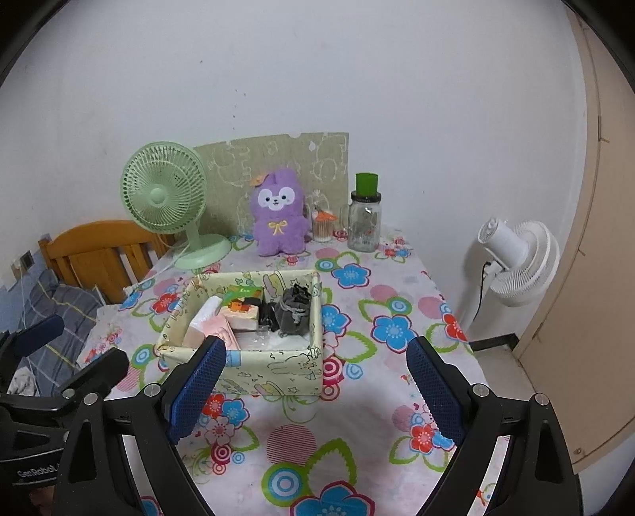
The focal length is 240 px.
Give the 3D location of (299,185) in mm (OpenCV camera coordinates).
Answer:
(-42, -219, 595)

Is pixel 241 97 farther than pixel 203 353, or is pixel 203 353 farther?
pixel 241 97

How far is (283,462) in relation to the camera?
0.21 meters

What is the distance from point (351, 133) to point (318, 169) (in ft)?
0.44

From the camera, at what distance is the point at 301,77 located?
47.2 centimetres

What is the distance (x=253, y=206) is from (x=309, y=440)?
524mm

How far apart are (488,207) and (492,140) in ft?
0.76

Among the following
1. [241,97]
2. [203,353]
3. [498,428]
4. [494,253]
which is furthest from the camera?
[494,253]

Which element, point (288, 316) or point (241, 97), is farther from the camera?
point (241, 97)

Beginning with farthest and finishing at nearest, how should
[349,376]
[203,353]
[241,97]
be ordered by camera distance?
1. [241,97]
2. [349,376]
3. [203,353]

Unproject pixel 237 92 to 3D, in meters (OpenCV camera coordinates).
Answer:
(-0.204, -0.467, 0.485)

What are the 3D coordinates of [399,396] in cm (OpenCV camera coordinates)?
(10.9, 16.3, 27.7)

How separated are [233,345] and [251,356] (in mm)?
68

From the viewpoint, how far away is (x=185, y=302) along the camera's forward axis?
0.31 m

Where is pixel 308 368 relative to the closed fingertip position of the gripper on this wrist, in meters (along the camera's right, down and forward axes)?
(-0.009, 0.067, 0.118)

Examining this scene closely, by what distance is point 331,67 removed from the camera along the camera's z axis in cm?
45.5

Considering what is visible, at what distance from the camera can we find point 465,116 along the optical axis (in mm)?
501

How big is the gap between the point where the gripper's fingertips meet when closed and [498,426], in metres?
0.10

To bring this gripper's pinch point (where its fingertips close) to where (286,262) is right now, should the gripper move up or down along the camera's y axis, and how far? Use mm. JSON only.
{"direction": "up", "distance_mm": 57}

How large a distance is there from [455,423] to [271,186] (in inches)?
23.74

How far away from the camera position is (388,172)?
615 mm

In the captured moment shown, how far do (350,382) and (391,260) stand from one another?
33.5cm

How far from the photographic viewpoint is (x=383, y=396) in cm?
28.1

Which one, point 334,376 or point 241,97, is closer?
point 334,376

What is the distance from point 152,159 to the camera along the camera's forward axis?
0.37m

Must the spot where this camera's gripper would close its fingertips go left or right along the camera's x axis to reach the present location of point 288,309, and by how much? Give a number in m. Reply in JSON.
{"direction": "left", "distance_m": 0.036}

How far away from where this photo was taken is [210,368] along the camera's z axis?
0.305ft
